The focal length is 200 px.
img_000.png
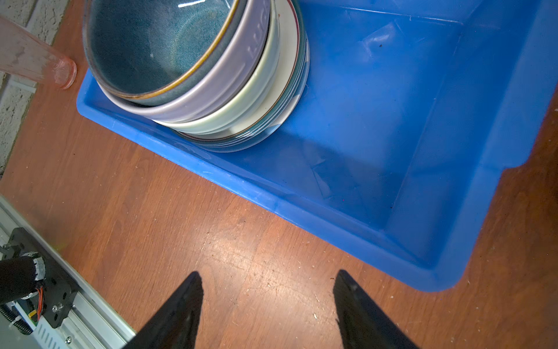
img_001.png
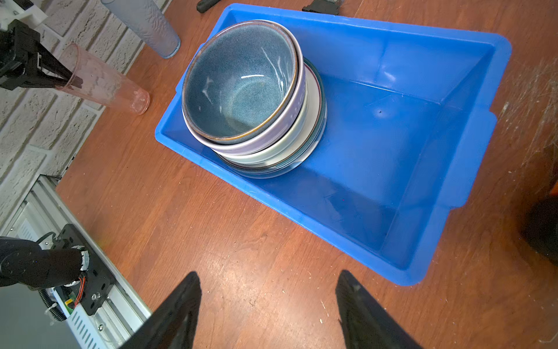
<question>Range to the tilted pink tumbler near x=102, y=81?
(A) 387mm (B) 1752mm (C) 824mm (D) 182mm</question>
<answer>(A) 387mm</answer>
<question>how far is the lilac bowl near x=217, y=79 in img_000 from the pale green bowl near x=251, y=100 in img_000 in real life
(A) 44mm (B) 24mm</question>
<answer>(A) 44mm</answer>
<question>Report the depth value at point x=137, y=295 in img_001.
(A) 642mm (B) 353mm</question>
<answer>(B) 353mm</answer>
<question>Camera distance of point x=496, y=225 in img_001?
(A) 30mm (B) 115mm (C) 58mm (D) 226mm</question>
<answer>(D) 226mm</answer>
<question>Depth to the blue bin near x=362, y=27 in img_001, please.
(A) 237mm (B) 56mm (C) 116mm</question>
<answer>(A) 237mm</answer>
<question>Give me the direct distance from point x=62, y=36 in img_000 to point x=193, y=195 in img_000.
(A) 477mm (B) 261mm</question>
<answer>(A) 477mm</answer>
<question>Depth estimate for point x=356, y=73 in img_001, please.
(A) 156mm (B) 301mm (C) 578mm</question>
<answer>(B) 301mm</answer>
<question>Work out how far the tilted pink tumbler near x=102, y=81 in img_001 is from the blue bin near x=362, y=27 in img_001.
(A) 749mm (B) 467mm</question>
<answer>(B) 467mm</answer>
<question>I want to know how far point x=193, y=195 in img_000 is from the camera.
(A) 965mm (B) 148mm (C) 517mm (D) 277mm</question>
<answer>(D) 277mm</answer>
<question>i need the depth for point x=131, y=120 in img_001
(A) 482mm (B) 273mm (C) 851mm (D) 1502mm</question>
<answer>(A) 482mm</answer>
